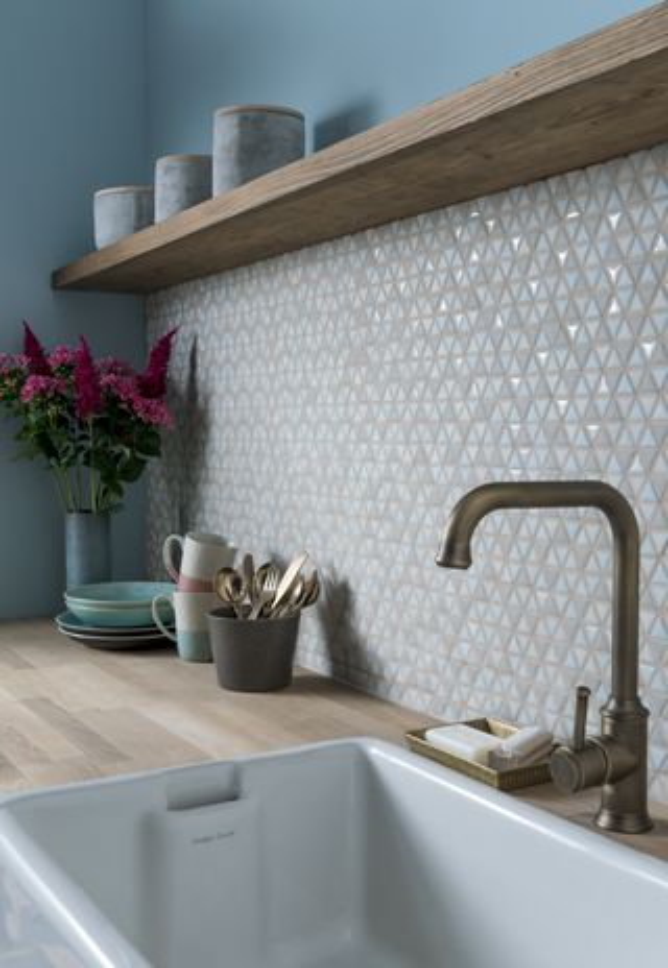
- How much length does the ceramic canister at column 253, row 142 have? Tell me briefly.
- Maybe 0.5 feet.
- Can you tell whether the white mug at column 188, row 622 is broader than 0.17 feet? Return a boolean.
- True
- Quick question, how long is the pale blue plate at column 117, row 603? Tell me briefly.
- 0.5 feet.
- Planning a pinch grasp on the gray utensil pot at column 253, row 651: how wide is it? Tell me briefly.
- Something like 0.4 feet.
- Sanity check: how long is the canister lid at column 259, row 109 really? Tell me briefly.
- Roughly 0.4 feet.
